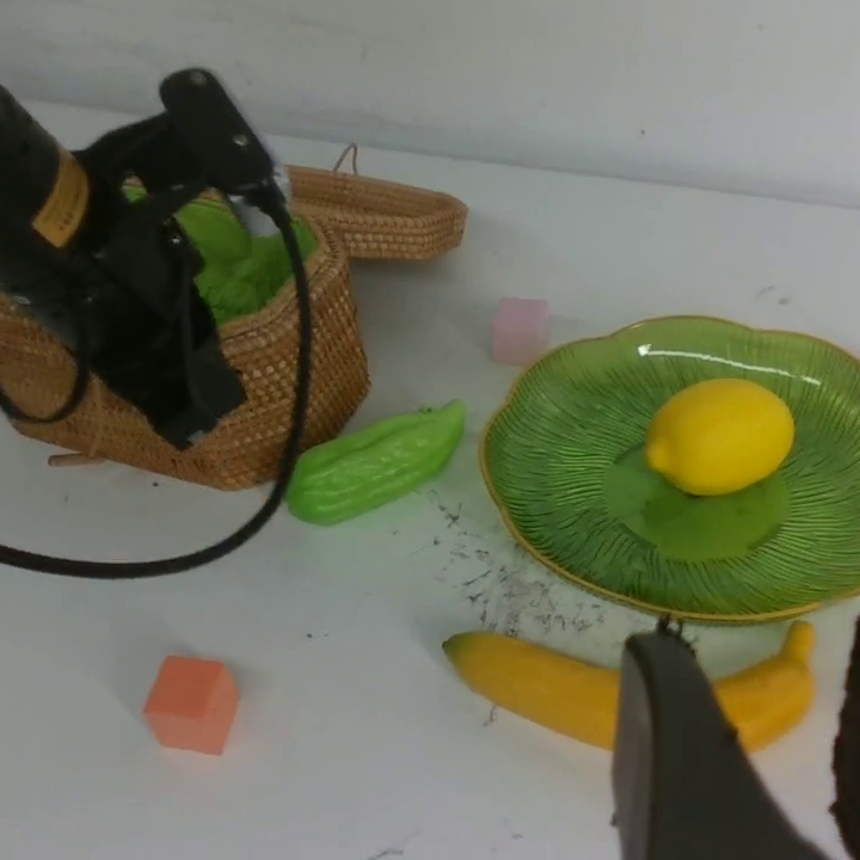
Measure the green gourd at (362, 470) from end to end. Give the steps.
True size ≈ 12.0 cm
Edge pixels: (287, 500), (462, 431)
Size in the image = √((462 - 287)² + (500 - 431)²) = 188 px
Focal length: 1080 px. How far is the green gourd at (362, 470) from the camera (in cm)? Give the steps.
Depth = focal length · true size / size in the image = 1080 · 12.0 / 188 = 68.9 cm
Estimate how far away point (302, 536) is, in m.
0.69
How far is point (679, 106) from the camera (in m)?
0.89
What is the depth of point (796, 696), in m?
0.52
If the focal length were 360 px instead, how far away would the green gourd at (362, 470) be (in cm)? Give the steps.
Depth = focal length · true size / size in the image = 360 · 12.0 / 188 = 23.0 cm
